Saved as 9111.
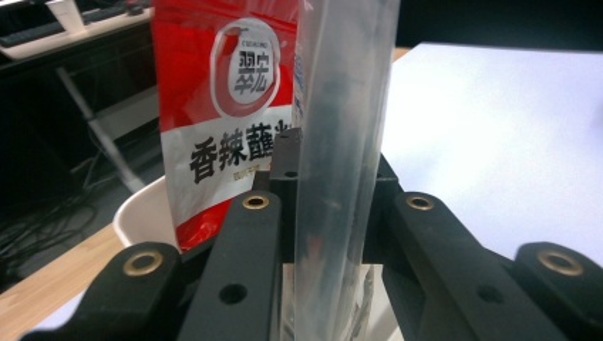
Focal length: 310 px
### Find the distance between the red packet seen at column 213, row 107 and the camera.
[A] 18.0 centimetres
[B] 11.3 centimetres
A

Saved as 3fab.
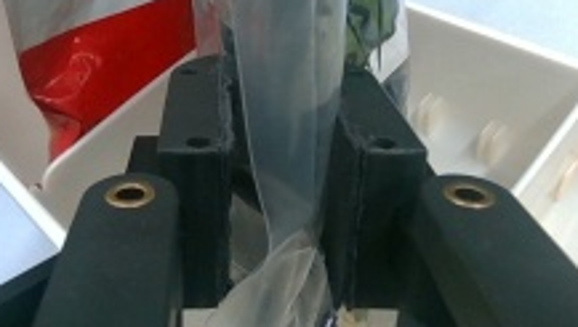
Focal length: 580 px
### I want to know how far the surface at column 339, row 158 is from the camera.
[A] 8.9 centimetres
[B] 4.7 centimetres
A

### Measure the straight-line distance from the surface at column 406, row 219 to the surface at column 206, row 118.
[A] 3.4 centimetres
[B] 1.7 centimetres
A

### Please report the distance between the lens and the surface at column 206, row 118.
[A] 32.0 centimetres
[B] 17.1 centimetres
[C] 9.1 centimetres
C

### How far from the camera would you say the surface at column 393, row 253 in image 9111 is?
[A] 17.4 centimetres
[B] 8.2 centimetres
B

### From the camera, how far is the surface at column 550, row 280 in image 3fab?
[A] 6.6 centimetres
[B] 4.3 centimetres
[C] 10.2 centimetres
A

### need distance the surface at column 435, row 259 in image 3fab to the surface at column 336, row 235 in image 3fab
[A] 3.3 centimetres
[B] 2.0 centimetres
B

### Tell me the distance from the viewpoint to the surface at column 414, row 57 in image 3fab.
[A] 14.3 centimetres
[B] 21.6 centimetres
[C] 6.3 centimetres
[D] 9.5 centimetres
B

